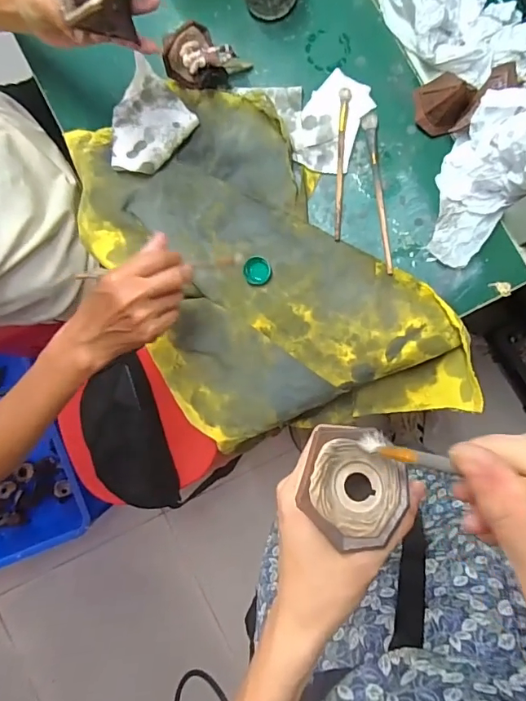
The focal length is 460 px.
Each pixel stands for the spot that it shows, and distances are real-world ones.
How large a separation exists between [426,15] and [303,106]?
0.15m

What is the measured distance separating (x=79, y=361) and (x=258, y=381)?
7.64 inches

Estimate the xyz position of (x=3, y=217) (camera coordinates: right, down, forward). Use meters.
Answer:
(-0.324, -0.167, 0.574)

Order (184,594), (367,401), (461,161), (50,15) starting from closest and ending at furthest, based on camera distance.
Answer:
(50,15)
(461,161)
(367,401)
(184,594)

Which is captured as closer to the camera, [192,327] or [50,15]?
[50,15]

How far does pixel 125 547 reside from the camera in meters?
1.33

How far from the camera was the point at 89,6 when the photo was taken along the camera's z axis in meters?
0.35

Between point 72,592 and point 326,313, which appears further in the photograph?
point 72,592

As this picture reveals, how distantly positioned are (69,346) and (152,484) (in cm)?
41.2

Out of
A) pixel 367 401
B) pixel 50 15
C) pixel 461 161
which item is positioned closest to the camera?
pixel 50 15

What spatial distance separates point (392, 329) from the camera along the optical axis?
51.9 centimetres

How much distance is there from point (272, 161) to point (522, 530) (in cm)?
46.3

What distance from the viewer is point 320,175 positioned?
52.1 cm

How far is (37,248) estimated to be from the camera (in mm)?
610

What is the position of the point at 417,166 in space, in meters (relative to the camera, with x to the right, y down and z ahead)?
(0.173, -0.208, 0.506)

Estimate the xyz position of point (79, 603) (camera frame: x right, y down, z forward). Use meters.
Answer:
(-0.523, 0.718, 1.353)

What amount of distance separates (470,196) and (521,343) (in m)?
0.58

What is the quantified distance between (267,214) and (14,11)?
0.30m

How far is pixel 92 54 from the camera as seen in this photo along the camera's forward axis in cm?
57.5

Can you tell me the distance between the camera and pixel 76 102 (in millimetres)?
564

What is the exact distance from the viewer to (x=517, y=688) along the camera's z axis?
276 mm

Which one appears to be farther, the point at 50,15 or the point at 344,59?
the point at 344,59

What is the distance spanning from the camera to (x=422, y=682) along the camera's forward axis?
0.28 m
